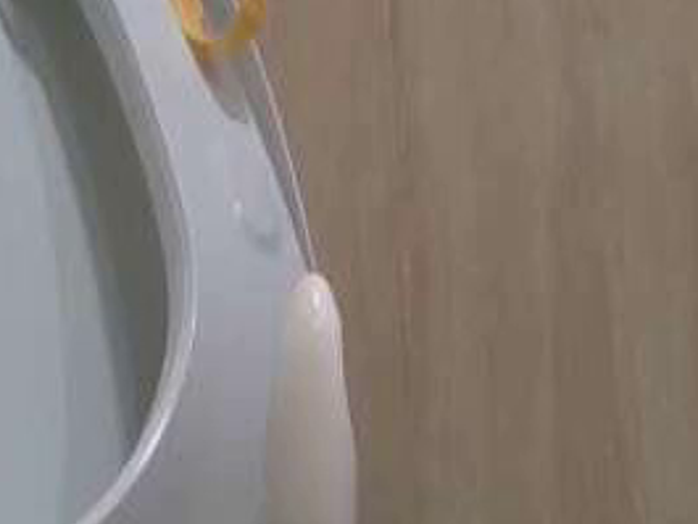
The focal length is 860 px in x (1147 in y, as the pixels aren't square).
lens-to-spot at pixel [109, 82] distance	395 mm
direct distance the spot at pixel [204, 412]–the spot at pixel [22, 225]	114 mm
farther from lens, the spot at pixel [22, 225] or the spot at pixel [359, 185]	The spot at pixel [359, 185]
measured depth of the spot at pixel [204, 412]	334 mm
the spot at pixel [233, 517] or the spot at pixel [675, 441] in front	The spot at pixel [233, 517]
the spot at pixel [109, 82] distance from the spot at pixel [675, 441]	409 mm
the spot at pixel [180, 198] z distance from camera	360 mm
